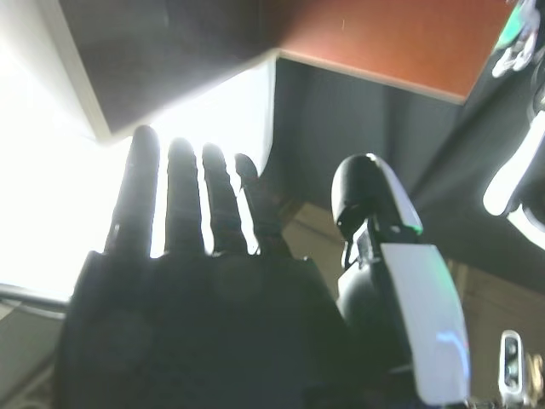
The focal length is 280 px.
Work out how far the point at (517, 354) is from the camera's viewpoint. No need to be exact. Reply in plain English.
Depth: 38 cm.

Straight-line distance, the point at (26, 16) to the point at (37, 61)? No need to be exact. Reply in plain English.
Looks like 4 cm.

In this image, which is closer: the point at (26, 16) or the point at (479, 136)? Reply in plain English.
The point at (26, 16) is the nearer one.

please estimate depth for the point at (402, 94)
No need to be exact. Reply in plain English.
I'd say 83 cm.

